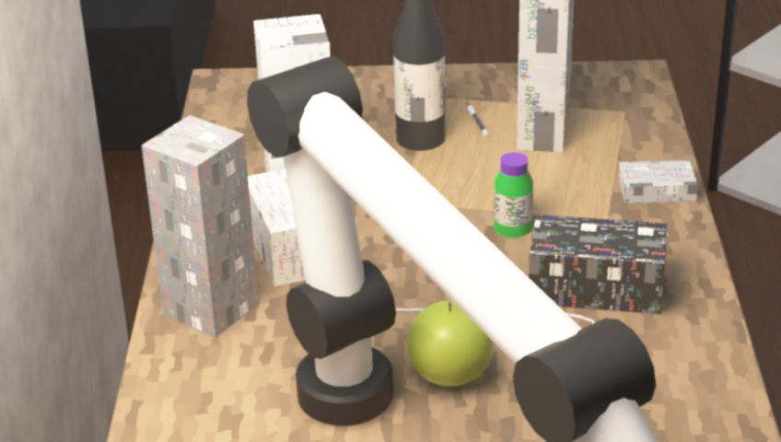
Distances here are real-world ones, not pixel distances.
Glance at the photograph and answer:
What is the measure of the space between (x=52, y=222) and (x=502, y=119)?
55.7cm

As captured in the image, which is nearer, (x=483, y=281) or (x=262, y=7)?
(x=483, y=281)

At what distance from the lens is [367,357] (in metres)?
1.475

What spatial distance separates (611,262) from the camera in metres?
1.590

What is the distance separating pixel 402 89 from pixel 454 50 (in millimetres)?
1819

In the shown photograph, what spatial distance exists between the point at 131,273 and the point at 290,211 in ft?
4.354

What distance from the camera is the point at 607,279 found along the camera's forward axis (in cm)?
160.2

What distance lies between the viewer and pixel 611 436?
1.114 metres

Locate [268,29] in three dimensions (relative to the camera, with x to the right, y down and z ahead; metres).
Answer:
(-0.131, -0.206, 1.703)

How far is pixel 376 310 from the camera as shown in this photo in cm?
144.0

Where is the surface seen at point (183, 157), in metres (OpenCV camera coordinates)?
(-0.195, -0.060, 1.502)

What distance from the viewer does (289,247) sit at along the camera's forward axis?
5.421 ft

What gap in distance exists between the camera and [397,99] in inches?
74.02

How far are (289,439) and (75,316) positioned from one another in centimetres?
61.2

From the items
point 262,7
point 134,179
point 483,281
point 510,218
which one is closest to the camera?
point 483,281

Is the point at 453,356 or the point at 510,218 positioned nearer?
the point at 453,356

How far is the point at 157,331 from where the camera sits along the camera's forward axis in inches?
63.51
